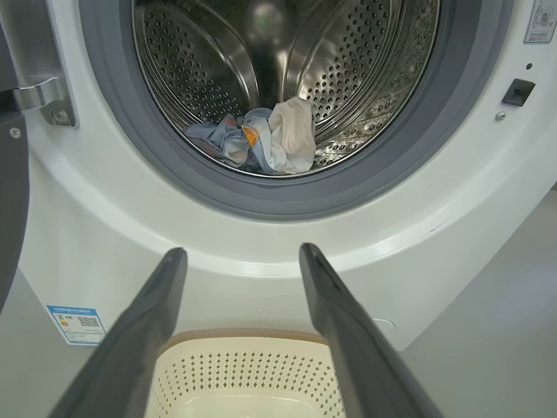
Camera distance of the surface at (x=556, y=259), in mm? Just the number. 807
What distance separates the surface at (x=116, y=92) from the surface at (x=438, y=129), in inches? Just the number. 10.5
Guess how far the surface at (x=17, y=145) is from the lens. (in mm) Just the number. 164
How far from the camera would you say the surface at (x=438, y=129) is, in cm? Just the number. 26.0
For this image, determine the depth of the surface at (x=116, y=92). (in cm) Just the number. 19.4
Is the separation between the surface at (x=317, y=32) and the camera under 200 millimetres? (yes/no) no
